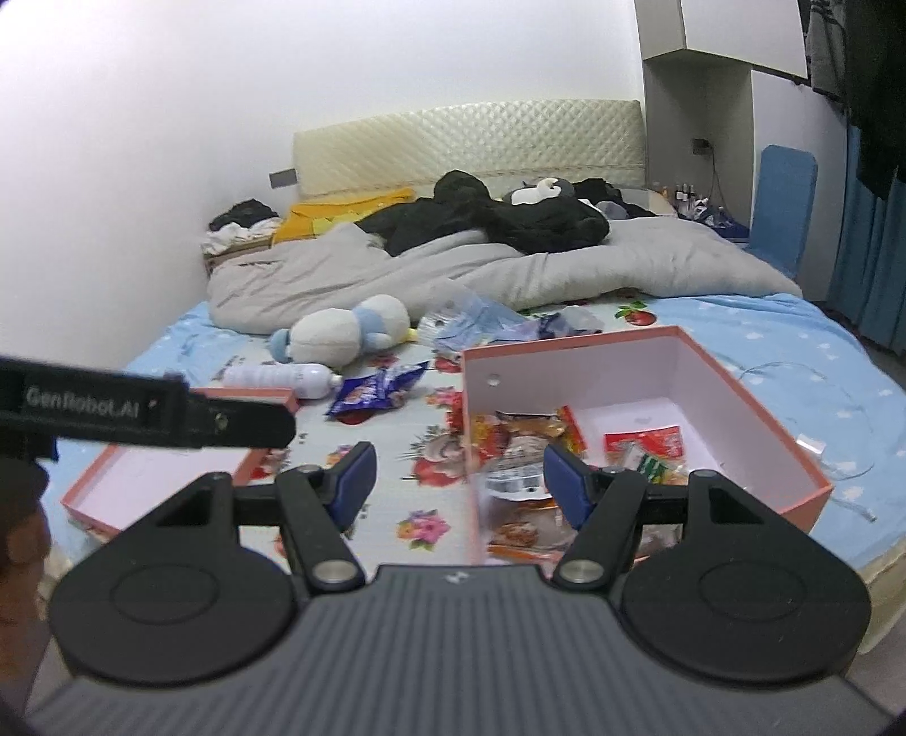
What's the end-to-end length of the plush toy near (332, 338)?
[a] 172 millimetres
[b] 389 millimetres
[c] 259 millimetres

c

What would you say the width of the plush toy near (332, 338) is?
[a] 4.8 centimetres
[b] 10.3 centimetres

b

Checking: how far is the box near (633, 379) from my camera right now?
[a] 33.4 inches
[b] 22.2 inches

b

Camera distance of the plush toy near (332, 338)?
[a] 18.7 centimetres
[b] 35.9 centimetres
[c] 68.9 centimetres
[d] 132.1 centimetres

c

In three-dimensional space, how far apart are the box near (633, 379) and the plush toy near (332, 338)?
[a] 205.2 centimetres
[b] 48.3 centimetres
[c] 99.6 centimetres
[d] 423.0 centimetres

b

